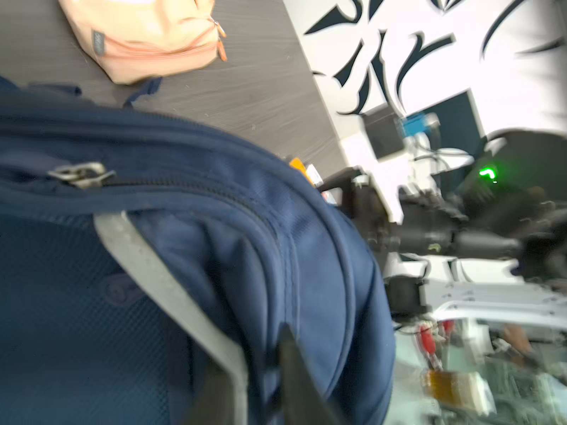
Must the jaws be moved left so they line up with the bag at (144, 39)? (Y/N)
Y
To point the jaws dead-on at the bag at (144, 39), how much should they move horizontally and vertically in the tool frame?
146 millimetres left, 130 millimetres up
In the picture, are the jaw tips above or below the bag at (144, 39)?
below
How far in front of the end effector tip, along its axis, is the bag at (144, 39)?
317 millimetres
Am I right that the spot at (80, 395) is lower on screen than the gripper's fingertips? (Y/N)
Y
